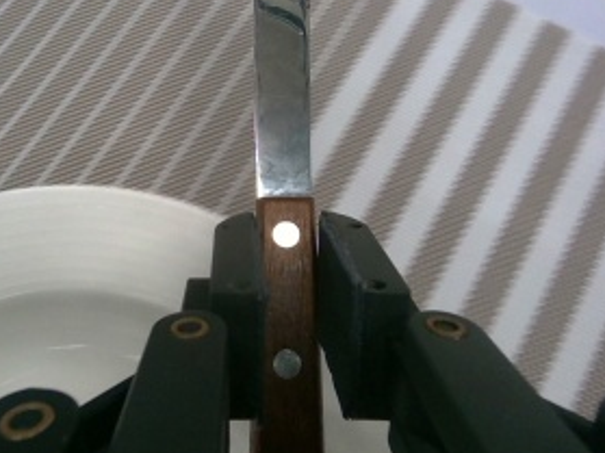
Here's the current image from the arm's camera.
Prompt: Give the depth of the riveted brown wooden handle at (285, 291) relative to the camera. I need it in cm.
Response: Roughly 9.2 centimeters

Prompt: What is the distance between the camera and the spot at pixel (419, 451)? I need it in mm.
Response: Roughly 70 millimeters

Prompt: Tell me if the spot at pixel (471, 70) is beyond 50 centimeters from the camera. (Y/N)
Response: N

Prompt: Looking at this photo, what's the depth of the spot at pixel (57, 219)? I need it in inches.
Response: Roughly 5.2 inches

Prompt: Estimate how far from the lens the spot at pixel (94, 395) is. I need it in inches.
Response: Roughly 5.6 inches

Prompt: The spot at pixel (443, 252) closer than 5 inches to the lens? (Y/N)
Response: N

